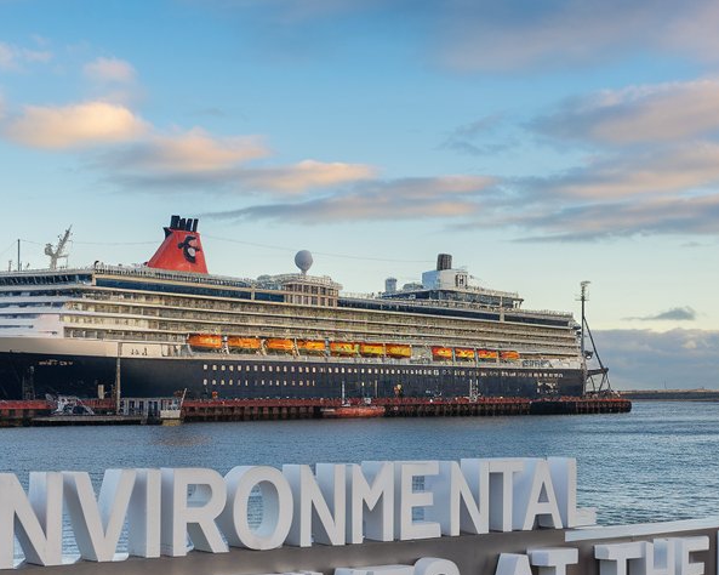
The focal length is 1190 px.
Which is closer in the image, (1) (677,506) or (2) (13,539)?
(2) (13,539)

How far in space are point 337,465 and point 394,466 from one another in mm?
421

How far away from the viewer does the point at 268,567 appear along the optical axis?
279 inches

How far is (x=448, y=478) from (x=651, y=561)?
73.6 inches

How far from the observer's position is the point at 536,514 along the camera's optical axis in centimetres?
857

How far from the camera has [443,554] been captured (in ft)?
25.9

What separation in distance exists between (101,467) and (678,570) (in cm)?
4826

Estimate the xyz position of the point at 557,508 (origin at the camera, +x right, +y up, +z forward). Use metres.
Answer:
(1.45, -1.62, 8.69)

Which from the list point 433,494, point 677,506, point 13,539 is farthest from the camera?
point 677,506

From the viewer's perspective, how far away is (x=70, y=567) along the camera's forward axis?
6.28m

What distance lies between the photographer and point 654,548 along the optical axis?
29.1 ft

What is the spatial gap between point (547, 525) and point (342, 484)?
1960 millimetres

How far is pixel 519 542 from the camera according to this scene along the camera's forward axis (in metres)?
8.33

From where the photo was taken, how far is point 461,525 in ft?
26.9

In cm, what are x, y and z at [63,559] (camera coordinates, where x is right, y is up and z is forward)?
(-161, -148, 635)

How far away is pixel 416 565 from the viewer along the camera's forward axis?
7.57m

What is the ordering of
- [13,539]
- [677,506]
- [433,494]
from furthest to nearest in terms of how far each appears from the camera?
1. [677,506]
2. [433,494]
3. [13,539]

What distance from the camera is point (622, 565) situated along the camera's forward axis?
28.1ft

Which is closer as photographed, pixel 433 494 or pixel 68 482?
pixel 68 482

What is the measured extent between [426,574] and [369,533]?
0.46 metres

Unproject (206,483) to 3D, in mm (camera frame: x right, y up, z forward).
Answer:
(-905, -1161, 6992)

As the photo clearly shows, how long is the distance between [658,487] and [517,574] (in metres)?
45.5
